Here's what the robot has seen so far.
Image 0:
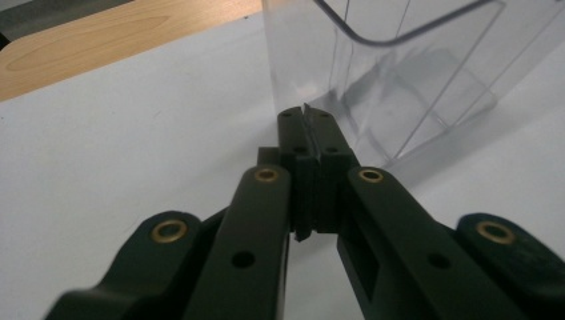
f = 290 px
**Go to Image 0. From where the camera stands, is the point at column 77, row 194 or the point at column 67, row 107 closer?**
The point at column 77, row 194

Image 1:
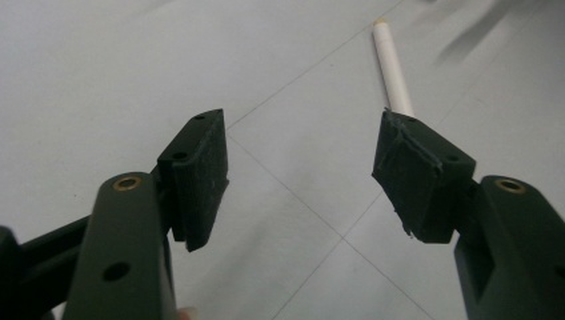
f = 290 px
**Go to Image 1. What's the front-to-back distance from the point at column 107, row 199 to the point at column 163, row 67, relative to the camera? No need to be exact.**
5 inches

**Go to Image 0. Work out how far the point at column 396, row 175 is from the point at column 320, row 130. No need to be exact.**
3 inches

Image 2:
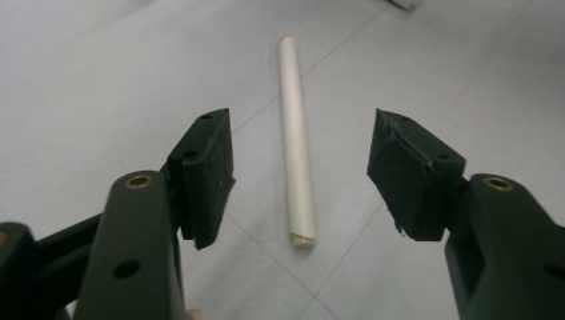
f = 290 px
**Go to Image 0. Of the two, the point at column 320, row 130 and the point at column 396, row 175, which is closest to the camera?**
The point at column 320, row 130

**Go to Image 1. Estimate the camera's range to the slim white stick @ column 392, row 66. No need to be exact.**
8 inches

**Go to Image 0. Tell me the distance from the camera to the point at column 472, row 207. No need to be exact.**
6 inches

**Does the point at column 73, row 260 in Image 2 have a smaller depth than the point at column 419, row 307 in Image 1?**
Yes

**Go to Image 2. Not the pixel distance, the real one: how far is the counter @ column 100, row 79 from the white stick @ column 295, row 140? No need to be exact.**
5 inches

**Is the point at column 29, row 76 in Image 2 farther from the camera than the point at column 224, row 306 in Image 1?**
Yes

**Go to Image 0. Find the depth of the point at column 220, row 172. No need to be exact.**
6 inches

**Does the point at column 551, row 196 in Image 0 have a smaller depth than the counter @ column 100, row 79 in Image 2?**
Yes

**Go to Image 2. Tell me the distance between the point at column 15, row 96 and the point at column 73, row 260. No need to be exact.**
7 inches

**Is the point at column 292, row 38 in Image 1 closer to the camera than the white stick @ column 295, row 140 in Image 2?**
No

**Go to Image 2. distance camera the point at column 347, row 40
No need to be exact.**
9 inches

